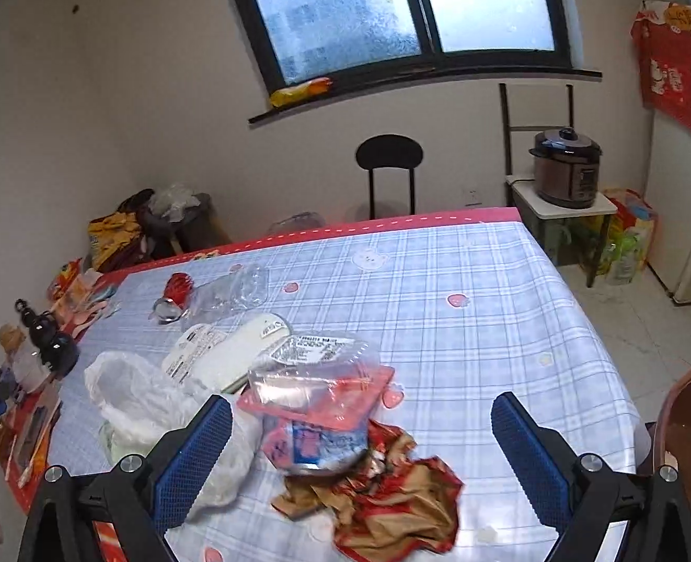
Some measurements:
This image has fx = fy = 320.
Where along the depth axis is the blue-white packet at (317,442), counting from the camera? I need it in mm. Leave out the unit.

238

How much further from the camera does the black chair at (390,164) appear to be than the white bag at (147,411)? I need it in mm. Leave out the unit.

780

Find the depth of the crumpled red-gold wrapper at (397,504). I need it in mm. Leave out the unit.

201

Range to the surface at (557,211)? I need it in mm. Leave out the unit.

986

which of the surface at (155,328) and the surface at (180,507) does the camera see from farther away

surface at (155,328)

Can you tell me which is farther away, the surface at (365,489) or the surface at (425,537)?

surface at (365,489)

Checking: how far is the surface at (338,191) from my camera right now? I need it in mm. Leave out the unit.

1436

